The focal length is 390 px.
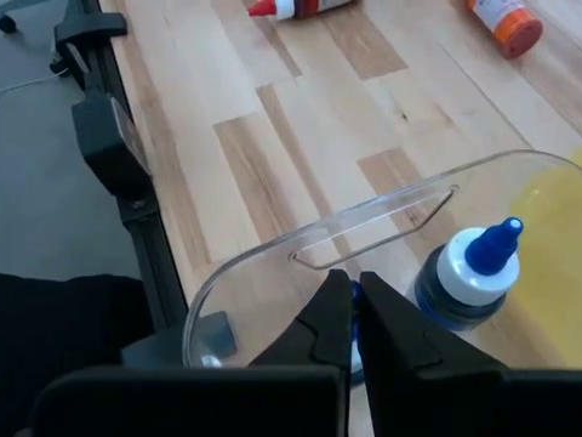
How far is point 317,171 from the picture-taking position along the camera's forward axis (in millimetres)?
284

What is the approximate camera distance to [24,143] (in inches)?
55.71

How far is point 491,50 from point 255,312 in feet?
1.029

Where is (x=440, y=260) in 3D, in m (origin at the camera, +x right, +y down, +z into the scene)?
(0.058, 0.016, 0.149)

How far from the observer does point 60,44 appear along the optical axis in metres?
0.356

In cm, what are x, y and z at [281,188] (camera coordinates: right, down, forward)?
(-0.6, -2.1, 27.7)

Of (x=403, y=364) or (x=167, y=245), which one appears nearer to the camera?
(x=403, y=364)

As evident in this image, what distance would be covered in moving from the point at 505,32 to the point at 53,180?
139.1cm

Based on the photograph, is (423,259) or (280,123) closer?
(423,259)

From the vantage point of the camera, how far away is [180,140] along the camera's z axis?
302mm

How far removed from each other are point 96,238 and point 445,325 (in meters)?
1.241

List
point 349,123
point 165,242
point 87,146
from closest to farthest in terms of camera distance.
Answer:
point 87,146 < point 165,242 < point 349,123

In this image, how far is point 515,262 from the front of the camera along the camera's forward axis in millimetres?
139

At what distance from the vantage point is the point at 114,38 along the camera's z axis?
364 millimetres

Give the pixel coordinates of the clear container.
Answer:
(414, 200)

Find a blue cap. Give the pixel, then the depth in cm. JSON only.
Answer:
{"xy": [490, 250], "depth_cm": 13.0}

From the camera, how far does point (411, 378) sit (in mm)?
59

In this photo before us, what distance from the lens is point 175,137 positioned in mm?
304

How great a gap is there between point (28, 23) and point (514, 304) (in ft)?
7.064
